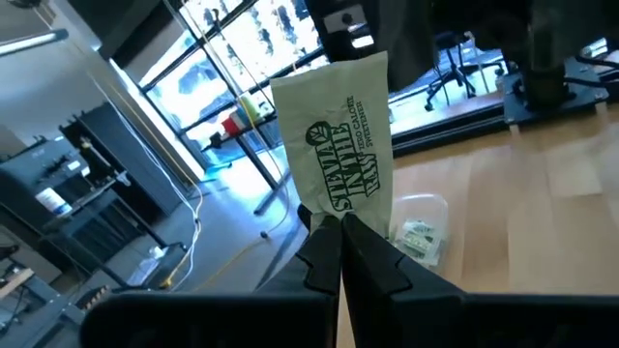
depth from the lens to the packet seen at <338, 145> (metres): 0.10
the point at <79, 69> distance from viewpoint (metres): 4.25
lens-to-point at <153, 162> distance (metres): 4.30
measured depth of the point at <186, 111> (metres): 4.64
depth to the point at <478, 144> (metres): 0.54
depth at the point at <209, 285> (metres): 2.42
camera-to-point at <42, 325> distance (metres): 2.24
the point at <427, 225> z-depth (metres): 0.39
